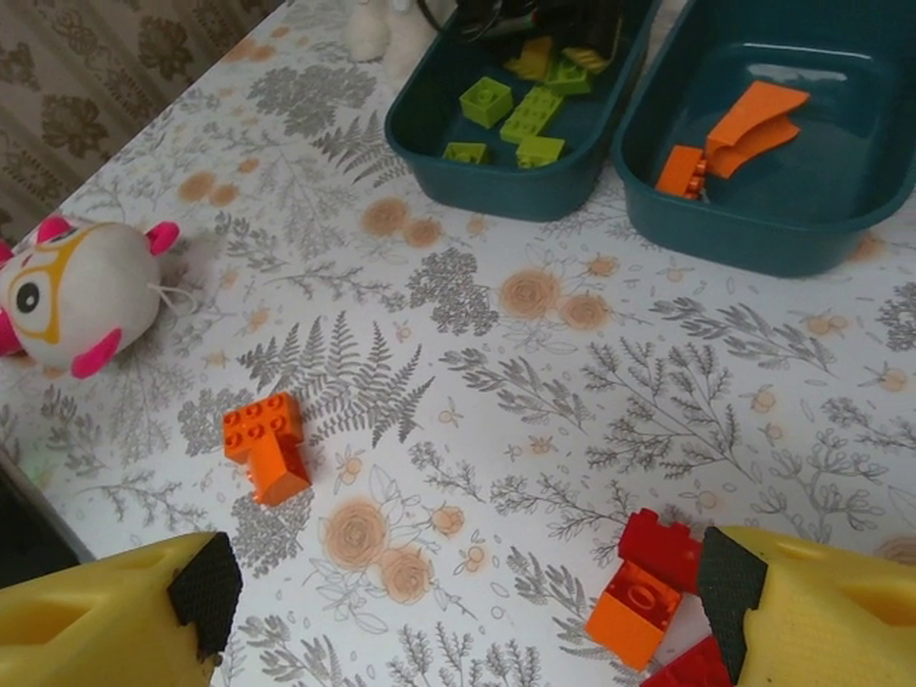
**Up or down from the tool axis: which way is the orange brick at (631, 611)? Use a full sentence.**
In the gripper's own frame, pointing straight at the orange brick at (631, 611) requires the gripper to move down.

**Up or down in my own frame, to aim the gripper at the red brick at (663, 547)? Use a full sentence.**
In the gripper's own frame, pointing straight at the red brick at (663, 547) requires the gripper to move down.

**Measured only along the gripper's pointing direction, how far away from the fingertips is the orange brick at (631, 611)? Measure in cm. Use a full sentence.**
Along the tool axis, the orange brick at (631, 611) sits beyond the tool tip by 11.0 cm.

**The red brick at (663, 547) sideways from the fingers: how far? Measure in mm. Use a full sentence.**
Measured left/right from the fingertips, the red brick at (663, 547) sits 96 mm right.

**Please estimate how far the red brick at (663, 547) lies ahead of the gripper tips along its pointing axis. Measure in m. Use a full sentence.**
The axial distance from the jaws to the red brick at (663, 547) is 0.130 m.

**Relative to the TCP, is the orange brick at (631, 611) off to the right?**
Yes.

